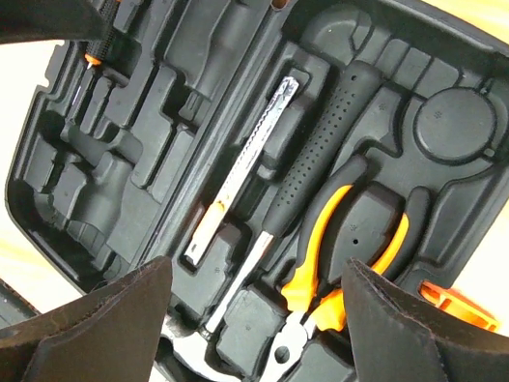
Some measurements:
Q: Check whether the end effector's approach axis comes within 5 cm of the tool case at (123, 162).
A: no
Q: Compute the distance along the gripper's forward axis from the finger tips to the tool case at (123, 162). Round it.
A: 0.13 m in the pointing direction.
